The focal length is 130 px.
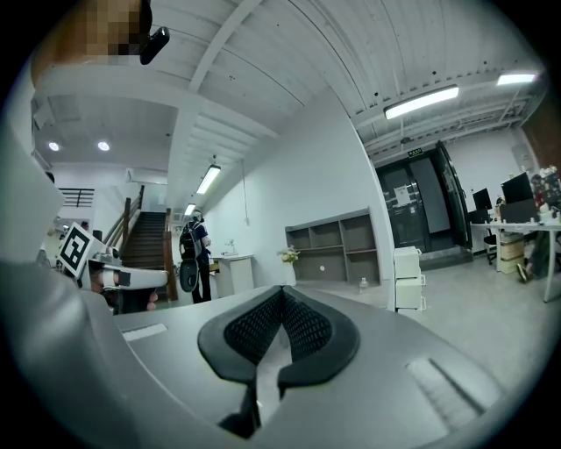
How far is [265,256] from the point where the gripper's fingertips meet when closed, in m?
1.812

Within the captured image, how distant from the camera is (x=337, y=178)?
3.741 feet

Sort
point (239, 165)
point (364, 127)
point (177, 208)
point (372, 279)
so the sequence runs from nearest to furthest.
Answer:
point (372, 279) → point (364, 127) → point (239, 165) → point (177, 208)

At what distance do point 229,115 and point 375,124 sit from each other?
230.1cm

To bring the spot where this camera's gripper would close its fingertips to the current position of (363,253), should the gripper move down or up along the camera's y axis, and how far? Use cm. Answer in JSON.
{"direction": "down", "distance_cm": 20.6}

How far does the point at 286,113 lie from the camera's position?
152.8 cm

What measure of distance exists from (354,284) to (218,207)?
3.291 meters

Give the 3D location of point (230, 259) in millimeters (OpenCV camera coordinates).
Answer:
(-649, 467, 1544)

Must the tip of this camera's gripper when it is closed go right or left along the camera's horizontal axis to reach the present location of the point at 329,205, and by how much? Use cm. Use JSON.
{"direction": "right", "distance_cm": 45.1}

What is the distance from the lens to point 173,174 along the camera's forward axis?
201.9cm

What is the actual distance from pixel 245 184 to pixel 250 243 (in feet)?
3.415

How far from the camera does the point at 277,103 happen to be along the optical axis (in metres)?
1.345

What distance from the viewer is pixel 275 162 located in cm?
174.1

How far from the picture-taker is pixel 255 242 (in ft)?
6.609

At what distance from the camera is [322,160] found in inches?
49.29

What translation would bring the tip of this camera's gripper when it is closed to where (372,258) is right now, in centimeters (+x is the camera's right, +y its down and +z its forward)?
(72.9, 24.2, 81.5)

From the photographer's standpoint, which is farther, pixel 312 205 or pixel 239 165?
pixel 239 165

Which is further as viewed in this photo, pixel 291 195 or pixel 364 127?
pixel 364 127

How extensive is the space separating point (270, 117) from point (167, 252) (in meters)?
2.756

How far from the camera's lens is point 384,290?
669mm

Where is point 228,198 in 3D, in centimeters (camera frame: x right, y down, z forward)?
(-119.8, -51.2, 278.4)

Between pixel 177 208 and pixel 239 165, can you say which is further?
pixel 177 208

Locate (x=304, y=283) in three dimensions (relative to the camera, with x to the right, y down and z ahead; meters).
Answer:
(0.216, 0.600, 1.196)

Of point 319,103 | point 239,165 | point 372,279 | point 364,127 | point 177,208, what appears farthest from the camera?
point 177,208

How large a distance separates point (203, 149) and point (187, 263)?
1.850 metres

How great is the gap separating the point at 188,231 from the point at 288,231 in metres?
1.372

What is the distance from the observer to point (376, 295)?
0.642m
